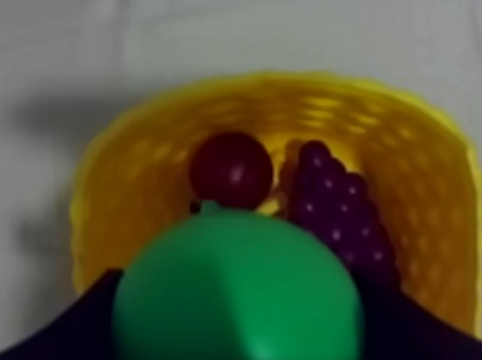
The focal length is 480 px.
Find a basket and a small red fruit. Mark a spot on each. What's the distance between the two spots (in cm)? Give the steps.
Basket: at (431, 164), depth ≈ 22.7 cm
Small red fruit: at (231, 169), depth ≈ 28.3 cm
Gap across the image ≈ 10.2 cm
Depth gap = 28.3 − 22.7 = 5.6 cm
Total distance = √(gap across the image² + depth gap²) = √(10.2² + 5.6²) = 11.6 cm
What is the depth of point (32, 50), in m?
0.361
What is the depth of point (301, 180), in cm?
28.5
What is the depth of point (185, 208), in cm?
32.2
